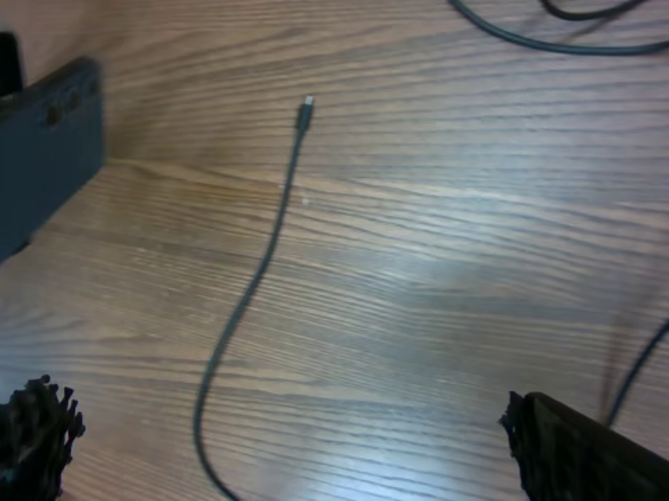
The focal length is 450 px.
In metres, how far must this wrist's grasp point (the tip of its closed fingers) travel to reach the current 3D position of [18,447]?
0.050

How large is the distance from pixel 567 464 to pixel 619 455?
1.3 cm

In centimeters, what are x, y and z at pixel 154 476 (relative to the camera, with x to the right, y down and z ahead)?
(-17.0, 21.3, 41.1)

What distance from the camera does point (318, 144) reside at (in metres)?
0.362

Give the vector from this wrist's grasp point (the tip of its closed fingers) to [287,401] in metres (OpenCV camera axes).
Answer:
(-0.031, 0.090, 0.278)

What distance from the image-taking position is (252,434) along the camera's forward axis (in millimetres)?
381

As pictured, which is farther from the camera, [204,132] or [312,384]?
[204,132]

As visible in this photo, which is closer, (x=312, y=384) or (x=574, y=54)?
(x=574, y=54)

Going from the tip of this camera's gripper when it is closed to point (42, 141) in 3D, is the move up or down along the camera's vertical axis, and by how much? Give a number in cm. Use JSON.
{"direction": "up", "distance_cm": 8.8}

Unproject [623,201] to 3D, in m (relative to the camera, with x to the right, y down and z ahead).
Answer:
(0.185, -0.032, 0.305)

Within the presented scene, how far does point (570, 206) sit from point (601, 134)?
50 millimetres

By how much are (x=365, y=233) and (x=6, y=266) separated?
1.314 ft

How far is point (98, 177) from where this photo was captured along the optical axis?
427 mm

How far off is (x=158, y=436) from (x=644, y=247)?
16.35 inches

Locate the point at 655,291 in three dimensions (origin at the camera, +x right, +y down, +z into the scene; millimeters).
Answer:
(201, 26, 300)

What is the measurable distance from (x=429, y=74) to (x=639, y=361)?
23.8cm

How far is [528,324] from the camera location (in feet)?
1.053

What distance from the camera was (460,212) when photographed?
333 mm

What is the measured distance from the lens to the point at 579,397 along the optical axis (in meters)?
0.313

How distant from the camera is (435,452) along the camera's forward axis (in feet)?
1.114

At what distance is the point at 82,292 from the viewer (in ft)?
1.424

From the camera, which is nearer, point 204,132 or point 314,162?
point 314,162

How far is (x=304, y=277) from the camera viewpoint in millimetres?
367

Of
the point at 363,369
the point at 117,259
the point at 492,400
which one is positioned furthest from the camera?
the point at 117,259

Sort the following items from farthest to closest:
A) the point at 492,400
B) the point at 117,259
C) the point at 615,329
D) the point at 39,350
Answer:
the point at 39,350 > the point at 117,259 > the point at 492,400 > the point at 615,329

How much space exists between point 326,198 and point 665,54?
0.236 metres

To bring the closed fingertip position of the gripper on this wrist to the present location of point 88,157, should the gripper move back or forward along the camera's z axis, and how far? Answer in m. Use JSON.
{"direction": "forward", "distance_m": 0.164}
